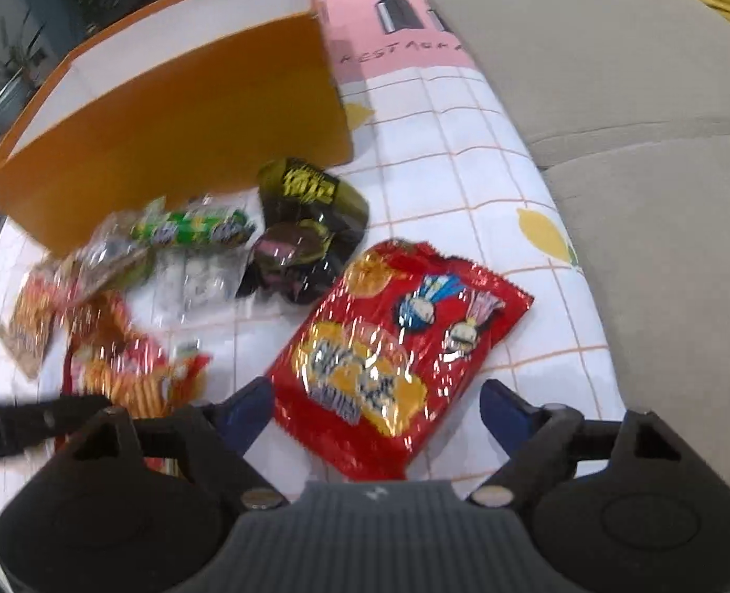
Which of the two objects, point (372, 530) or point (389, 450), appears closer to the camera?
point (372, 530)

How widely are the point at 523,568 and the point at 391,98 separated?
1.075 feet

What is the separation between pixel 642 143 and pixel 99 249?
429 millimetres

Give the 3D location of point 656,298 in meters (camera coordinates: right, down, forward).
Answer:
(0.181, 0.002, 0.196)

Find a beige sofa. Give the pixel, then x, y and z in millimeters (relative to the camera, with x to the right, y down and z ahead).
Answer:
[672,189], at (235, -82, 226)

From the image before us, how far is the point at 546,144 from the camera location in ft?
0.90

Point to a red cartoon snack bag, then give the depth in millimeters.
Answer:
(399, 347), 164 millimeters

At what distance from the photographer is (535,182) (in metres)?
0.25

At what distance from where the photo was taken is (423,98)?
29.3cm

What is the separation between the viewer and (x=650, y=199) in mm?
228

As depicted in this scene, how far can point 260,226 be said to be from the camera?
0.26 metres

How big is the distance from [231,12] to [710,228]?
1.541ft

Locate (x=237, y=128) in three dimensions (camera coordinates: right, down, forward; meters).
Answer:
(-0.079, -0.103, 0.218)

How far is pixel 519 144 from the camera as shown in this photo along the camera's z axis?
0.27m

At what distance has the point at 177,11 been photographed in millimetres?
288

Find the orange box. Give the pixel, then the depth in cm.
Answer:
[173,115], 19.8 cm

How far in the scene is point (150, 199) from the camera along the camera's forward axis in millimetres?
253

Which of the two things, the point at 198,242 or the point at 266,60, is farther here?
the point at 198,242

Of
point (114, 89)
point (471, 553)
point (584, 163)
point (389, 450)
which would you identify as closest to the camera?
point (471, 553)

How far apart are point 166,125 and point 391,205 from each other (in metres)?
0.15
